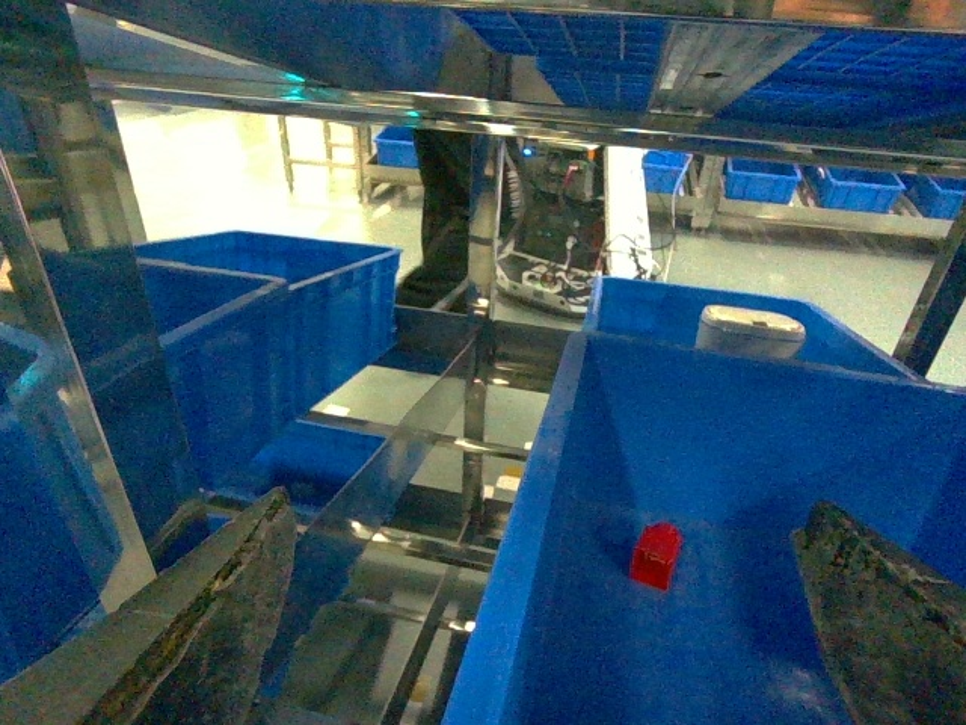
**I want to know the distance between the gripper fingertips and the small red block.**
419 mm

